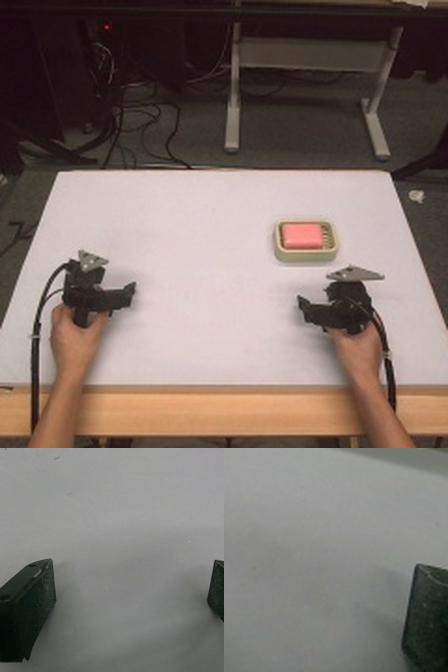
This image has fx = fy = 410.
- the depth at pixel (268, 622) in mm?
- 108 millimeters.
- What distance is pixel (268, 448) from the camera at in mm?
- 141 millimeters.
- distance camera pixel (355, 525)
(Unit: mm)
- 129 millimeters.
